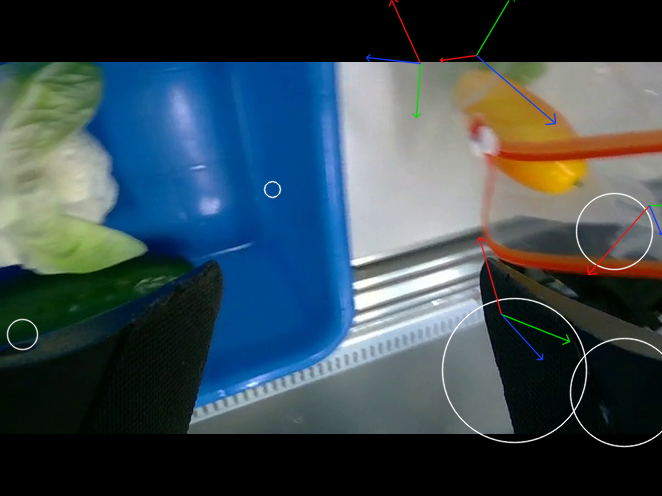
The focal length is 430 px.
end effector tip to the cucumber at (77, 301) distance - 26 centimeters
